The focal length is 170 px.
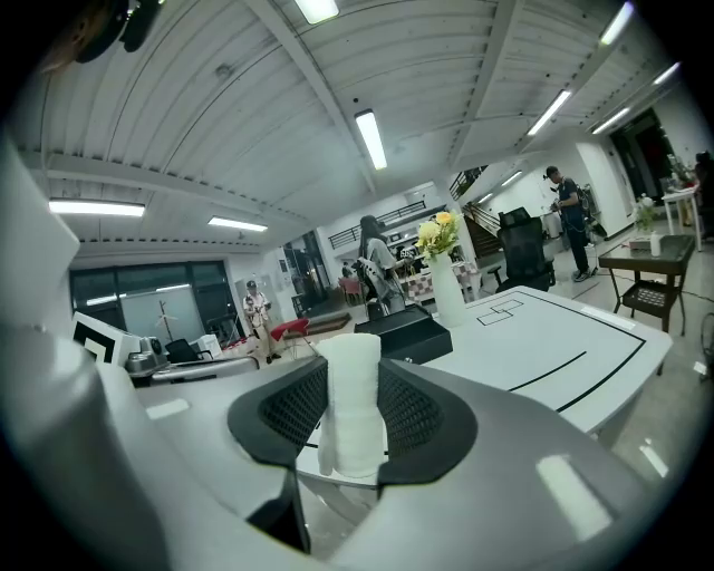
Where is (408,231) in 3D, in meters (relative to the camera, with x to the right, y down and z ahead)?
(1.180, -1.053, 3.527)

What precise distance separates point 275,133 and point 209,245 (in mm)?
3299

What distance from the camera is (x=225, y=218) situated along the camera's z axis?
221.3 centimetres

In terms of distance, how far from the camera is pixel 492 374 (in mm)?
239

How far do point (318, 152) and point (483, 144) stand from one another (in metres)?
3.479

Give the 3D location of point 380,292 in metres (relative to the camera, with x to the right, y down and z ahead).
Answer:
(0.240, 0.126, 1.545)

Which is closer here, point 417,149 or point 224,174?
point 224,174

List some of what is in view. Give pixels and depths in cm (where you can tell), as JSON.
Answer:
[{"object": "small white roll", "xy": [354, 436]}, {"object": "box", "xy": [407, 329], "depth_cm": 46.8}]

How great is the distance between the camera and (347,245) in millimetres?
4693

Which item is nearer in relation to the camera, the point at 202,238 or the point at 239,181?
the point at 239,181

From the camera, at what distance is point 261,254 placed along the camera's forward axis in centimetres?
479.4

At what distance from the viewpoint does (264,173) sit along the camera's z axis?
209.4 centimetres

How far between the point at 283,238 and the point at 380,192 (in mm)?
2860

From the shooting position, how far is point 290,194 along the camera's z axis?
2.935 m

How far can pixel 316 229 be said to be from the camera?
4642mm

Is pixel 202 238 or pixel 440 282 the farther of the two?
pixel 202 238

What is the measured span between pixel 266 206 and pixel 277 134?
166.2 centimetres

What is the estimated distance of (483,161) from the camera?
113.53 inches
